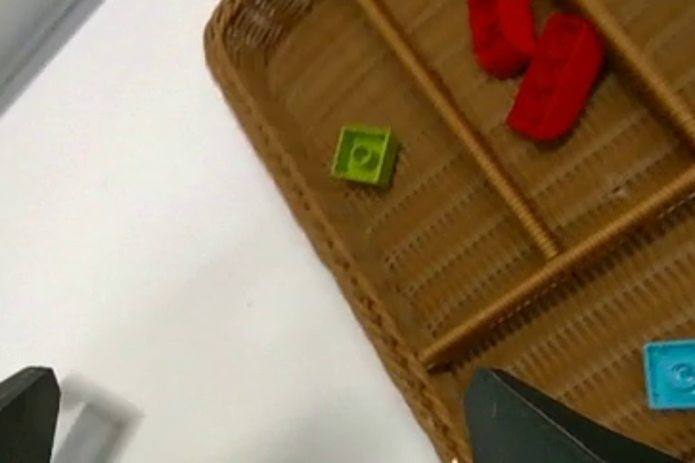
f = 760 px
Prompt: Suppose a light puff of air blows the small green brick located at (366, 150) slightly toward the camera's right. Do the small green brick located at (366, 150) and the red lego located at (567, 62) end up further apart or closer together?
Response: closer together

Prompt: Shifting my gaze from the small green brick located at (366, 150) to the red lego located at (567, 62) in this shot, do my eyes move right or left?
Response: right

